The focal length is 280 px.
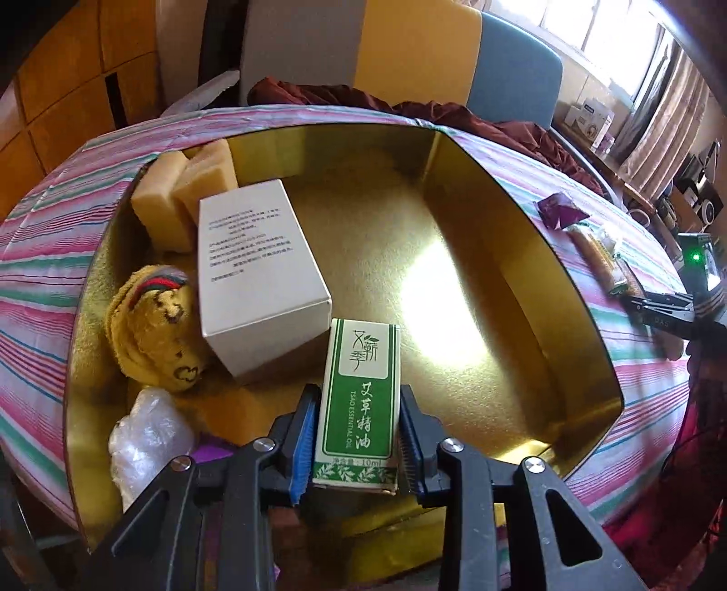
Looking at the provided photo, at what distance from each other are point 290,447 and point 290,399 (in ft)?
0.207

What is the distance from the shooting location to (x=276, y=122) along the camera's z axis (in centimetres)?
29.2

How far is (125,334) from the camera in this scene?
99 mm

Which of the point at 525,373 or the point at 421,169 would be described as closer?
the point at 525,373

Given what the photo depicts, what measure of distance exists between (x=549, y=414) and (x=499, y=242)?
0.131 meters

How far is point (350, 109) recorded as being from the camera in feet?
1.106

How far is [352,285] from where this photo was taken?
0.578 feet

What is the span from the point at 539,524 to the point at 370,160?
0.276 m

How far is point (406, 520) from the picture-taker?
0.110m

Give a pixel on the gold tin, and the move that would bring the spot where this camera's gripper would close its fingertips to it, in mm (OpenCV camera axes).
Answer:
[522,237], offset (116, -91, 35)

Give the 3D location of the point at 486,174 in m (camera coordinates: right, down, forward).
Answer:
(0.100, -0.111, 0.180)

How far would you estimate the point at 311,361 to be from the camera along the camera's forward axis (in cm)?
14.1

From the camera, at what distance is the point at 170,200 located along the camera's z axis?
13.5 centimetres

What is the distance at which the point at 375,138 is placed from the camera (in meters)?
0.213

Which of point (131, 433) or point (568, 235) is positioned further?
point (568, 235)

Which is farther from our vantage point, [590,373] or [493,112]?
[493,112]

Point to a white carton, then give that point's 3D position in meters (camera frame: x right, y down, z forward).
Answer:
(259, 277), at (-0.038, -0.016, 0.104)

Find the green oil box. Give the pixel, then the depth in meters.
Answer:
(358, 400), 0.097 meters

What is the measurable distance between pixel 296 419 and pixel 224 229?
0.302 ft

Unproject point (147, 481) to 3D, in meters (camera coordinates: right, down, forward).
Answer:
(-0.084, 0.065, 0.073)
